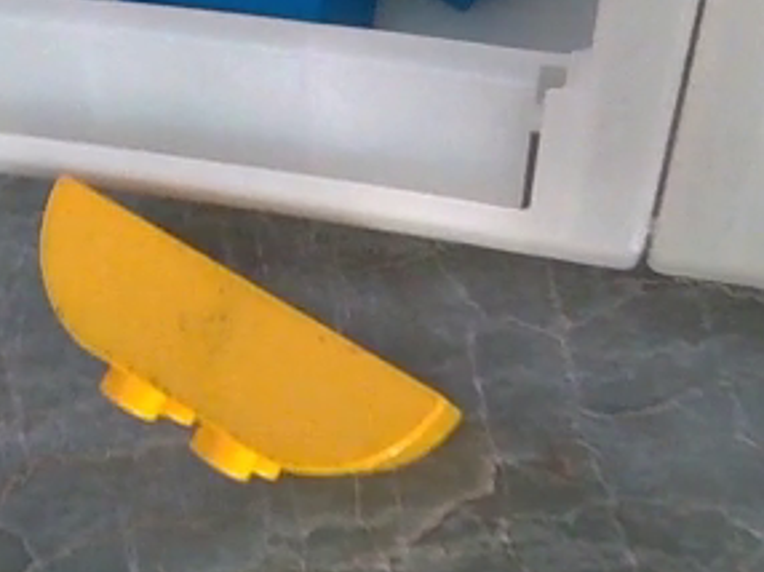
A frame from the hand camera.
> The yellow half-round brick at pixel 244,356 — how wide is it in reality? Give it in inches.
0.8 inches
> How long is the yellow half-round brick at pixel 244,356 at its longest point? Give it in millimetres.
57 millimetres
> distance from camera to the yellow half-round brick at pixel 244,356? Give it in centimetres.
13.9 centimetres
